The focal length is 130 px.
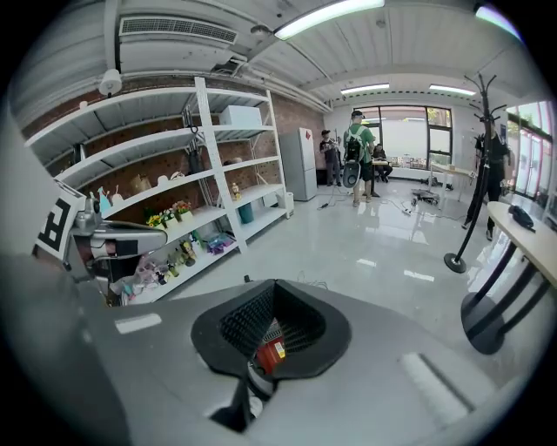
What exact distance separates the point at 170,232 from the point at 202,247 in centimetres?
44.5

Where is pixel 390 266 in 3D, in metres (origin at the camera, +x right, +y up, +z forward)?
(0.930, -0.380, 0.861)

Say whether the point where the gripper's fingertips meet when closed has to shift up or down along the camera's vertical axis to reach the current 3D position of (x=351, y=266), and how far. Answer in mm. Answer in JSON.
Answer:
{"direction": "down", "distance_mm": 325}

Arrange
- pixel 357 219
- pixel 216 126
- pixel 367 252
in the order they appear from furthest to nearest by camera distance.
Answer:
pixel 357 219 → pixel 367 252 → pixel 216 126

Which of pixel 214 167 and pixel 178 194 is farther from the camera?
pixel 178 194

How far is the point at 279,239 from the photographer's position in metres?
1.529

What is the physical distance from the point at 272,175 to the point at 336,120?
324.3 centimetres

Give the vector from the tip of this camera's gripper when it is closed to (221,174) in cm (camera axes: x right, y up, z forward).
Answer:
(-48.7, 46.1, 97.4)

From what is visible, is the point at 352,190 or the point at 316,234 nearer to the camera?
the point at 316,234

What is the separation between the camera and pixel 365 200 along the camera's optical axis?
212.6cm

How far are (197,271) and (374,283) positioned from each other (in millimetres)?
1452

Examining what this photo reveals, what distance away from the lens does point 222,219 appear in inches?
66.57

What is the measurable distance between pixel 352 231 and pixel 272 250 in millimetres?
936

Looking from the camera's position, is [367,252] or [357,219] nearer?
[367,252]

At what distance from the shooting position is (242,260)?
1.310 m

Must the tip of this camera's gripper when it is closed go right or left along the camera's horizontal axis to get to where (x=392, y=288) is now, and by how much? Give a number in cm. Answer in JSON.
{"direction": "right", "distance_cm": 82.3}

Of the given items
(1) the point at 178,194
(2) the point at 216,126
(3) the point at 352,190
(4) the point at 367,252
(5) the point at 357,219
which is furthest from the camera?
(3) the point at 352,190

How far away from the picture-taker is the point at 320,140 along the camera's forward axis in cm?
364.9

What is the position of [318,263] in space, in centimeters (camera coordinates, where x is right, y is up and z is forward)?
(36.3, -37.3, 109.6)

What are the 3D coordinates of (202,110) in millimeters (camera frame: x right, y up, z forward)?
(-617, 910, 808)

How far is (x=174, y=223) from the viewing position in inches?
40.56

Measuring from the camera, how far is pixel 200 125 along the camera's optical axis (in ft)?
4.145

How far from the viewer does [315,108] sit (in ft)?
10.220

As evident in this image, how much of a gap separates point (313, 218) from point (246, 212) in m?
0.944

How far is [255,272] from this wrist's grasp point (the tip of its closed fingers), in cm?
111.9

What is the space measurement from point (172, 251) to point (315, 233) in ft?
5.534

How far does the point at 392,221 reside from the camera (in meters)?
1.404
